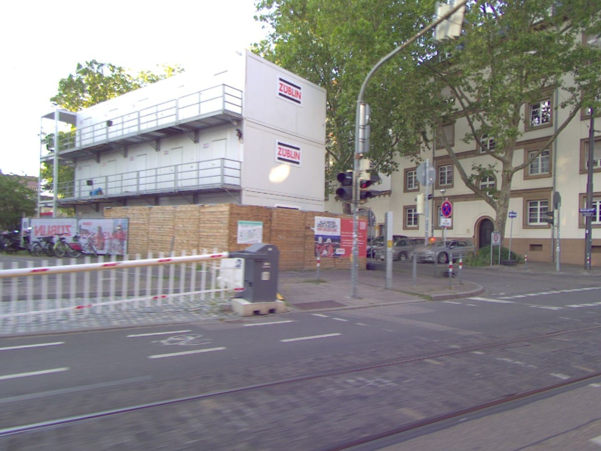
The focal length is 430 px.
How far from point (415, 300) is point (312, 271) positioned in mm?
5797

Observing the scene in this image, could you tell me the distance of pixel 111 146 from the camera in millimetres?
23894

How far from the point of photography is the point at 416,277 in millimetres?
12577

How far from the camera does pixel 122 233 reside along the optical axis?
20.8 meters

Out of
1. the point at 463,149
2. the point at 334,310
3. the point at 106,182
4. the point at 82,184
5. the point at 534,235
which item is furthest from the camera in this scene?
the point at 463,149

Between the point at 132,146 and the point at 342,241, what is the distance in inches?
479

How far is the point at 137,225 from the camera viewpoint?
20194mm

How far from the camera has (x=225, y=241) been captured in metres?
15.7

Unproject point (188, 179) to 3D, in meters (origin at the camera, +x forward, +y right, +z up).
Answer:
(19.73, -5.24, 2.06)

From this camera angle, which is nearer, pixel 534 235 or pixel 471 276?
pixel 471 276

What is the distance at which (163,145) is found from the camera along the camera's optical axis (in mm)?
20983

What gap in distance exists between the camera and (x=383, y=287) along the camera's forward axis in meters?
12.9

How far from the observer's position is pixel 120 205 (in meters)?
21.0

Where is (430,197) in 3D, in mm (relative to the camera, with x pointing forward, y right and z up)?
(36107, 10667, 2177)

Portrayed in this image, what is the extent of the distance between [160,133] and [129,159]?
9.59ft

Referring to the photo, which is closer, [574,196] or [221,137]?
[221,137]

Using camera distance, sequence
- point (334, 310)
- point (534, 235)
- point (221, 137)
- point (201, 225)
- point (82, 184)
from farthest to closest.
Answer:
point (534, 235) > point (82, 184) > point (221, 137) > point (201, 225) > point (334, 310)

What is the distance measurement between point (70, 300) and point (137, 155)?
1472cm

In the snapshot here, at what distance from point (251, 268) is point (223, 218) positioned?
7.12 metres

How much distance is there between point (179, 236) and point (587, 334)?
48.3 ft

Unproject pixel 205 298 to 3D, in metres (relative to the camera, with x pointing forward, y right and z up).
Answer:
(10.06, -2.28, -1.65)

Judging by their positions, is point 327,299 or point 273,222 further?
point 273,222

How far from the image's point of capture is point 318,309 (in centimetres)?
945
